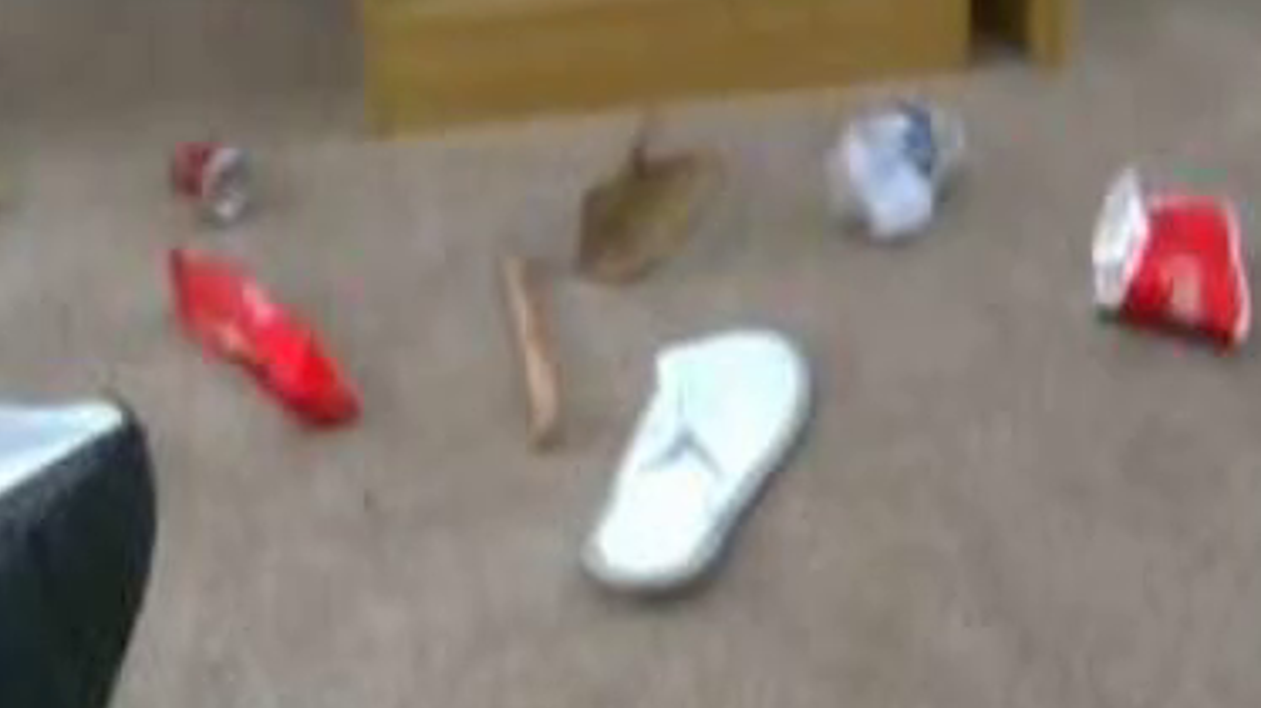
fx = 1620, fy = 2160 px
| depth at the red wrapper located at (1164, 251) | 1194 millimeters. |
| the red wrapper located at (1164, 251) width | 111 millimeters. |
